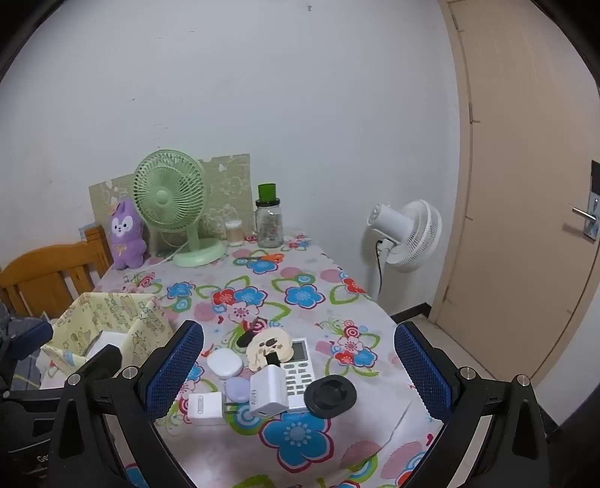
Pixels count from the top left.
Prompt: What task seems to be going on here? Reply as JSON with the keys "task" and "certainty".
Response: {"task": "picking up small items from the table, possibly to put them in the fabric basket", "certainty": "medium"}

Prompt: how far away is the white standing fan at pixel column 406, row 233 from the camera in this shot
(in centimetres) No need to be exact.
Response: about 76cm

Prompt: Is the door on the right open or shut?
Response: Shut

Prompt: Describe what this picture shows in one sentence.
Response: A gripper with two blue-padded fingers is held over a table with a flowered cloth, which holds a pile of small items, a fabric basket, a green fan, a purple plush toy and a glass jar, with a white fan and a door to the right.

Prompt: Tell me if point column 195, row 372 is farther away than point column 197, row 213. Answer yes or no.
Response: no

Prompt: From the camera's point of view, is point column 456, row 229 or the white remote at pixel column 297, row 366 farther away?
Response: point column 456, row 229

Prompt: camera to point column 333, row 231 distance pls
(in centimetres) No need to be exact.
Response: about 90cm

